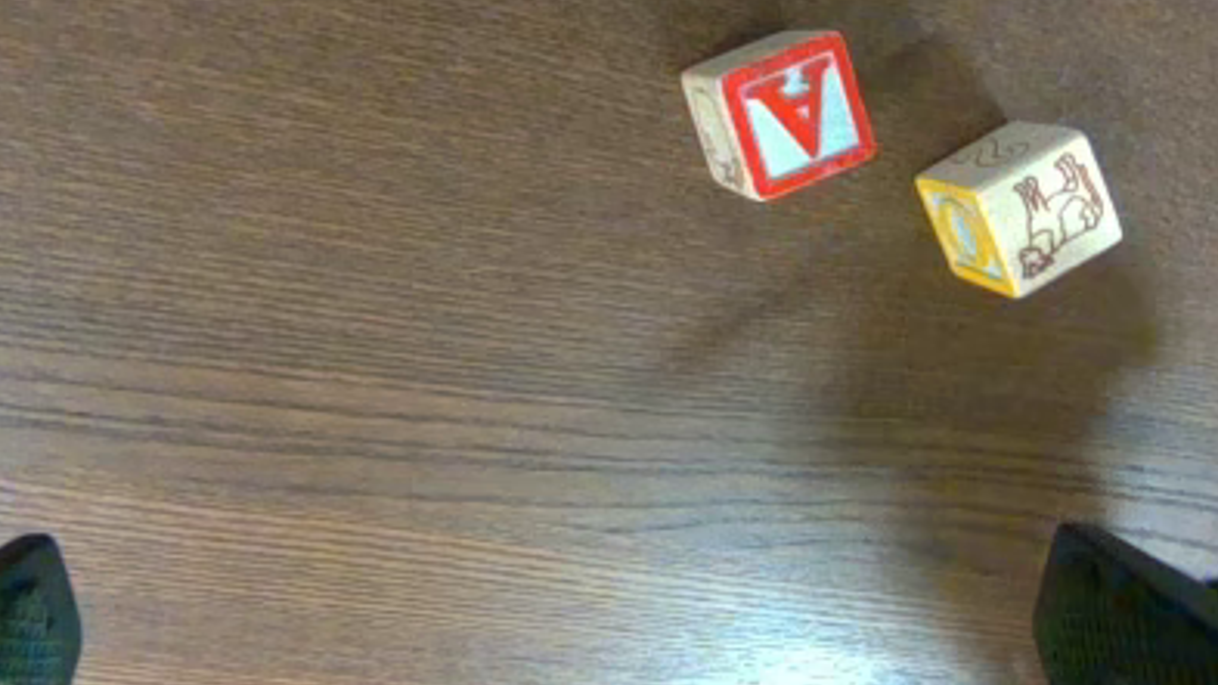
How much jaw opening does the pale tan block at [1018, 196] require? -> 4.1 centimetres
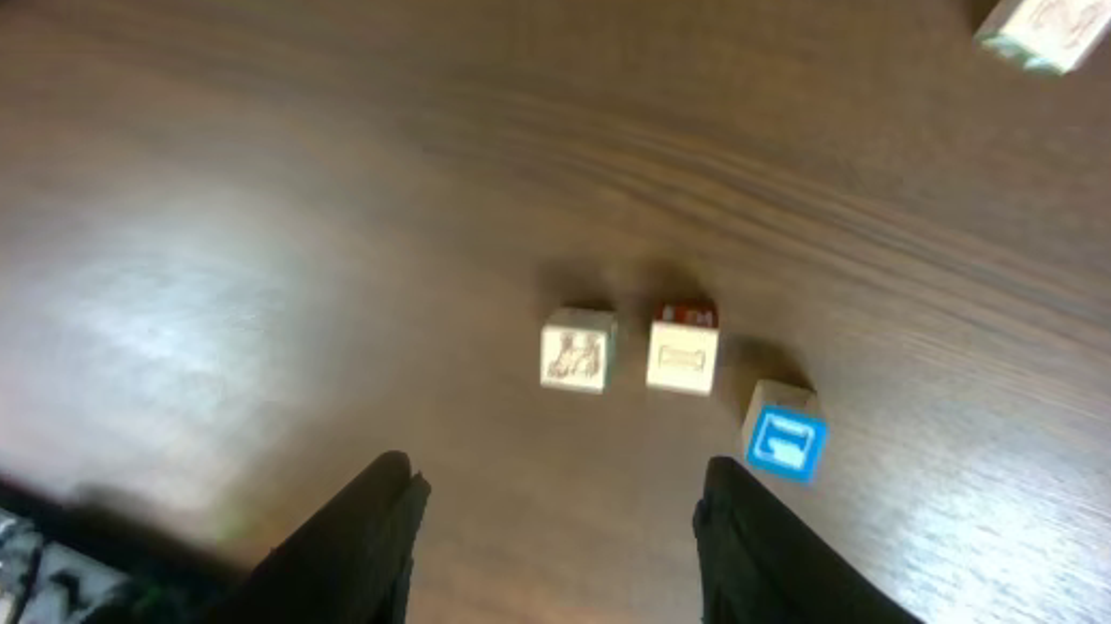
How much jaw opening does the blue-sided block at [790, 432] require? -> 2.9 centimetres
